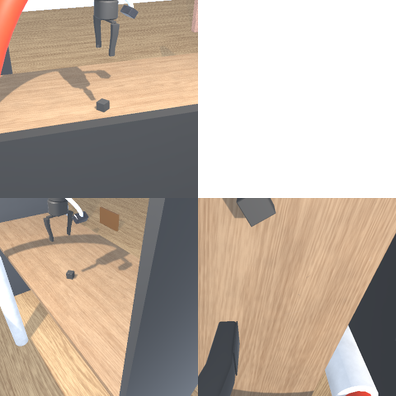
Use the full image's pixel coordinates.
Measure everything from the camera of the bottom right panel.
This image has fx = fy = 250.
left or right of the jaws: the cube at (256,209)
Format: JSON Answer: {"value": "left"}
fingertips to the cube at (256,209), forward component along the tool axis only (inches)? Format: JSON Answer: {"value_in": 6.9}
